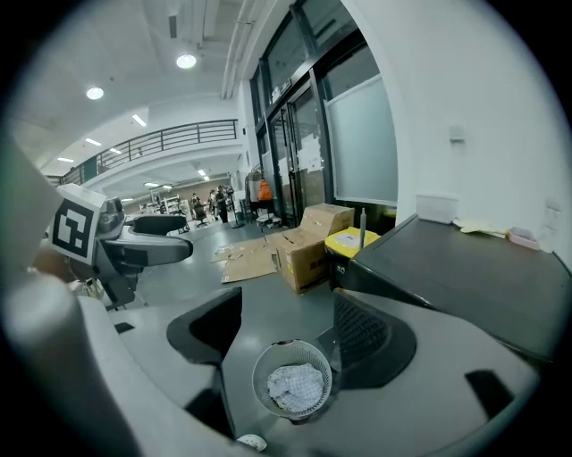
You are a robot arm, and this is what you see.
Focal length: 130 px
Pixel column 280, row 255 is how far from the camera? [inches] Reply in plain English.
From the lens, pixel column 280, row 255 is about 53.9 in away.
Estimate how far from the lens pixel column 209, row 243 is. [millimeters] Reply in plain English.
The range from the camera to pixel column 209, row 243 is 2811 mm.
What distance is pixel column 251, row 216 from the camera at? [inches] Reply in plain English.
From the viewpoint of this photo, pixel column 251, row 216 is 167.1 in away.
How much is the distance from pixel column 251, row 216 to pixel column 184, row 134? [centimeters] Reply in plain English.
Pixel column 184, row 134 lies at a distance from pixel column 251, row 216 of about 351.3 cm.
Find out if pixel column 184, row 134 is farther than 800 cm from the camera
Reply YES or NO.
NO.
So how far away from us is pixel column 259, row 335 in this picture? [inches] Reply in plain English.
Pixel column 259, row 335 appears at a camera distance of 33.3 in.
